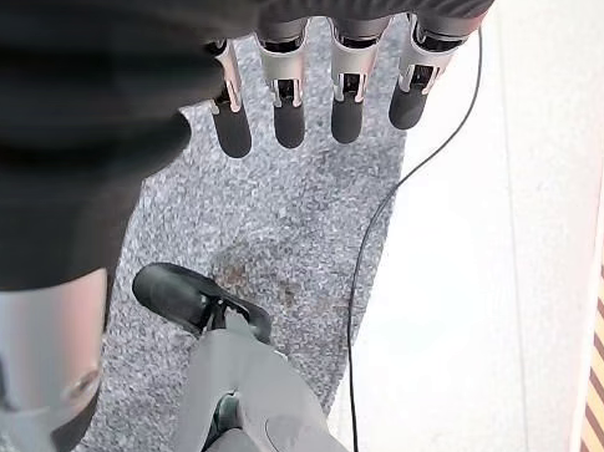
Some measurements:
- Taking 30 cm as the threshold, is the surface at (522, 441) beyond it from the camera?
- Yes
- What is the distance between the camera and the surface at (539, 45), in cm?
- 76.9 cm
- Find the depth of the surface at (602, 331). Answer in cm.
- 74.4 cm
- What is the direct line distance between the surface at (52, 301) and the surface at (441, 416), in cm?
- 71.8 cm
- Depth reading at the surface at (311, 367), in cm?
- 59.8 cm
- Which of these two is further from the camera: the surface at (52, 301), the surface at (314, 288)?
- The surface at (314, 288)
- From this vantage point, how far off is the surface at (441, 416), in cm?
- 65.0 cm
